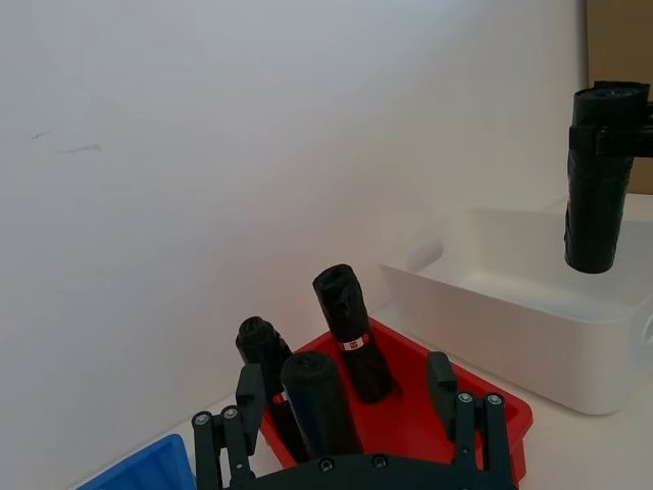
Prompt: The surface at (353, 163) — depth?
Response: 57.4 cm

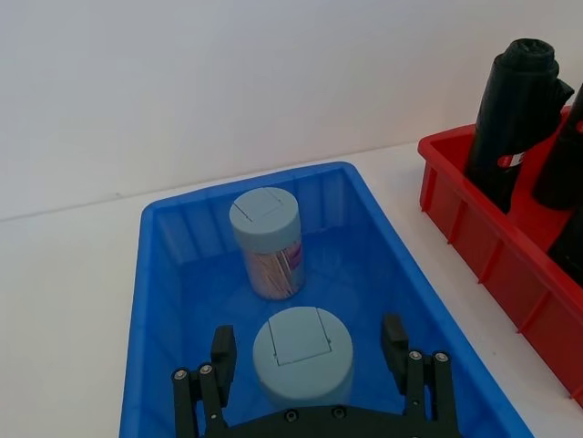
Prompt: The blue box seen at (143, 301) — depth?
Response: 21.1 cm

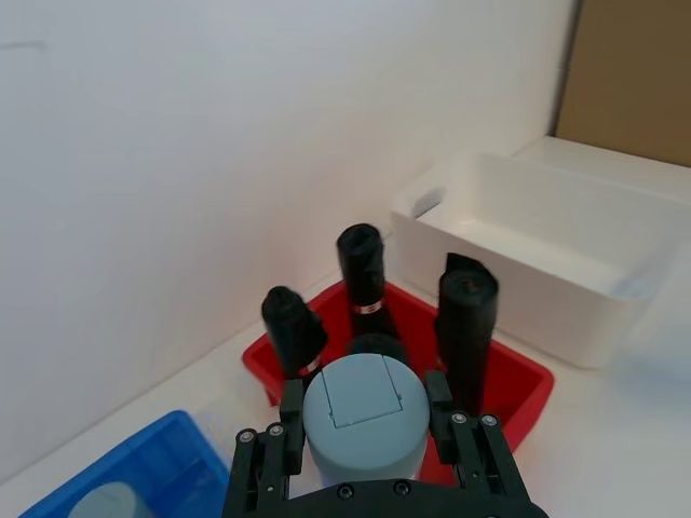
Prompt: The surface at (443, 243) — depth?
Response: 47.8 cm

